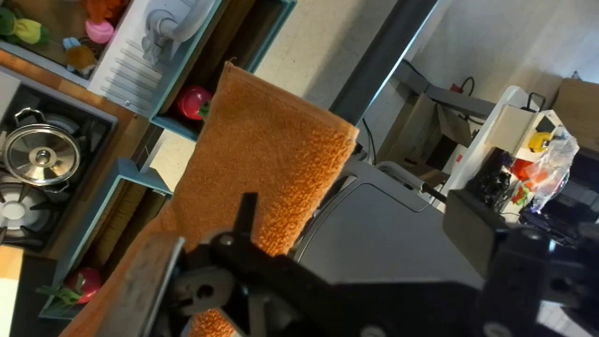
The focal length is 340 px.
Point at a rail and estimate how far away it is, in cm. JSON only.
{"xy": [383, 61], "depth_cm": 20.8}
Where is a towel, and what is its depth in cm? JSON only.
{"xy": [262, 145], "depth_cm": 22.4}
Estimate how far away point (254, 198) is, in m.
0.147
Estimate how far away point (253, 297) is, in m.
0.099
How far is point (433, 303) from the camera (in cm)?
9.1
